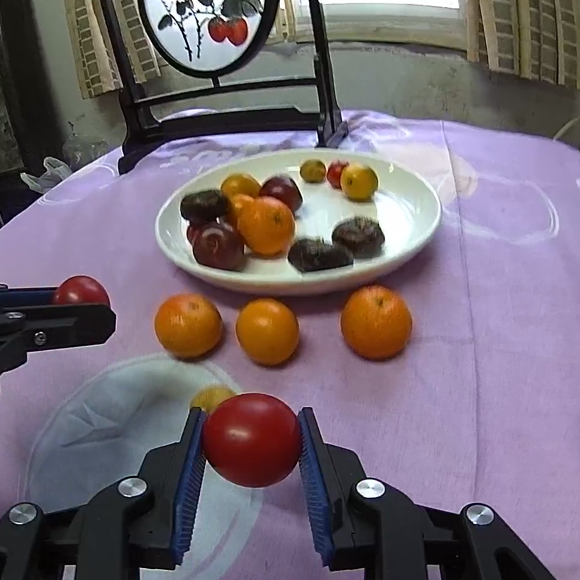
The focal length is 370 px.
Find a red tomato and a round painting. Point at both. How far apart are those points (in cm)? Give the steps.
Red tomato: at (251, 435), depth: about 10.2 cm
Round painting: at (188, 12), depth: about 40.0 cm
Difference in the image plane: about 50.8 cm
Depth difference = 40.0 - 10.2 = 29.8 cm
Straight-line distance = sqrt(difference in the image plane^2 + depth difference^2) = sqrt(50.8^2 + 29.8^2) = 58.9 cm
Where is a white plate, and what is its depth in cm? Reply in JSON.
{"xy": [405, 204], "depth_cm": 31.5}
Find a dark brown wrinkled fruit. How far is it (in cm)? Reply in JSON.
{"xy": [358, 234], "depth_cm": 26.6}
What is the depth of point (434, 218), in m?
0.259
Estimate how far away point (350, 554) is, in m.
0.062
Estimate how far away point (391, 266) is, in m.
0.234
